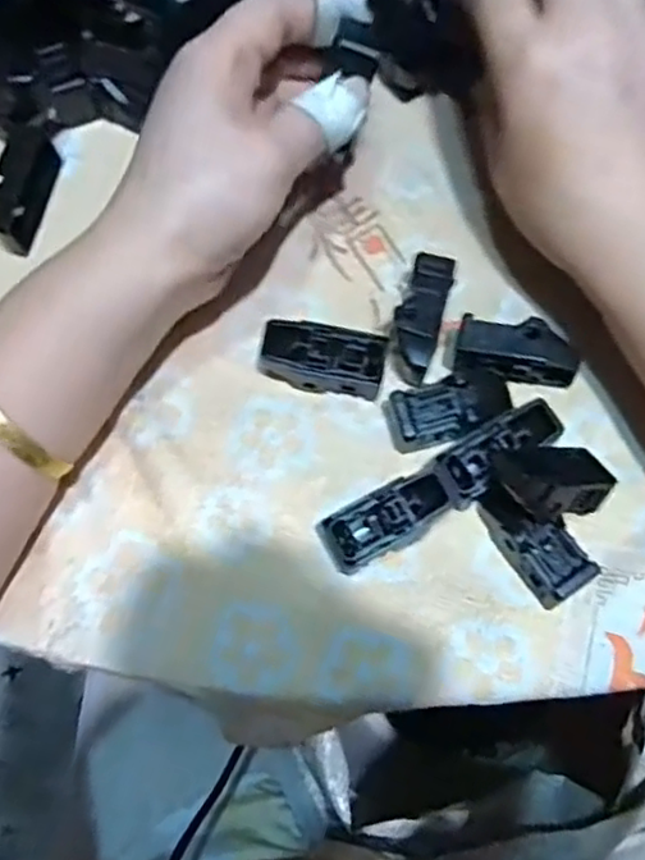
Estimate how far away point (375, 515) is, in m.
0.295
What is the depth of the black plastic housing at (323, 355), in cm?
31.8
